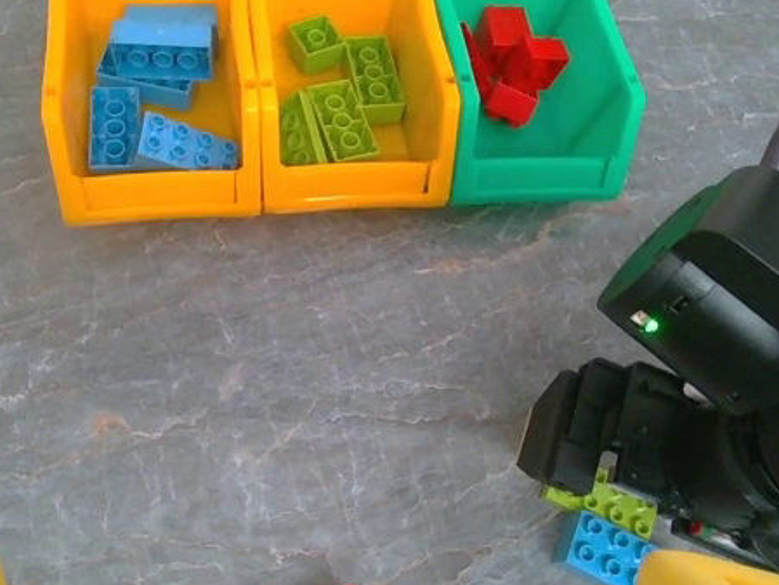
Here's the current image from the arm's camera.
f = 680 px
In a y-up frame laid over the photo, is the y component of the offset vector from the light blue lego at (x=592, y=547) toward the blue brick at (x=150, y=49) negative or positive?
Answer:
positive
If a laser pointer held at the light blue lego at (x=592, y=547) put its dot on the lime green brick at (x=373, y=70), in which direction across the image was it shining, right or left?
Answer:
left
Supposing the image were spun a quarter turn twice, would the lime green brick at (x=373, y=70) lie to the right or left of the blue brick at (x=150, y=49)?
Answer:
left
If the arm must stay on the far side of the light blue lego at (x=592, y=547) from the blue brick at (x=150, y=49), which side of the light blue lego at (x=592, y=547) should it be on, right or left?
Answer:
right
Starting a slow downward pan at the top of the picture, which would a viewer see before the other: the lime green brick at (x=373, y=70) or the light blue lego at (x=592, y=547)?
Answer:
the lime green brick
